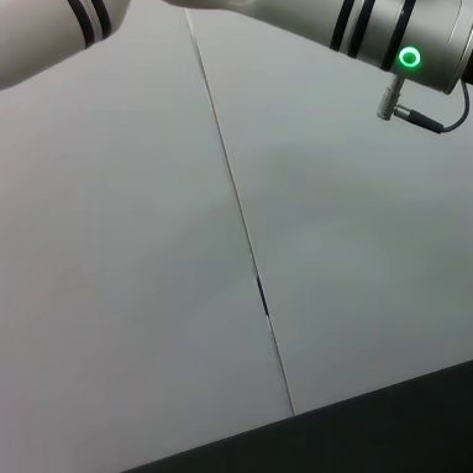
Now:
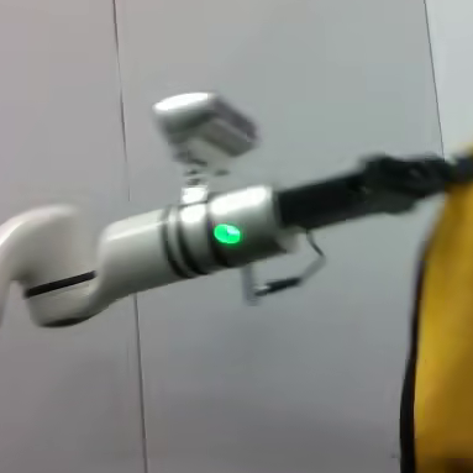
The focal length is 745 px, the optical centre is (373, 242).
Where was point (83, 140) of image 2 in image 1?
out of view
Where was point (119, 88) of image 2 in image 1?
out of view
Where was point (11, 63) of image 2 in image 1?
out of view
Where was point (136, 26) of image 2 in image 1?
out of view
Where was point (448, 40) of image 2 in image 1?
out of view
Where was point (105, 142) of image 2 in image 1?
out of view
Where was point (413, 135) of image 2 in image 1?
out of view
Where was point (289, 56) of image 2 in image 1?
out of view
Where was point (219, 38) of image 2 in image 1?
out of view
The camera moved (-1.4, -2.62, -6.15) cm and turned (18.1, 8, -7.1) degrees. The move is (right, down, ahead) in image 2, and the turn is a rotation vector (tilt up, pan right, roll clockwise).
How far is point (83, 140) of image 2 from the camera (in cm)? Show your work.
Same point in image 1: out of view, so can't triangulate
Depth by eye ≈ 78.6 cm
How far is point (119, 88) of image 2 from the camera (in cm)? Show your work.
Same point in image 1: out of view, so can't triangulate
Depth by eye ≈ 80.9 cm
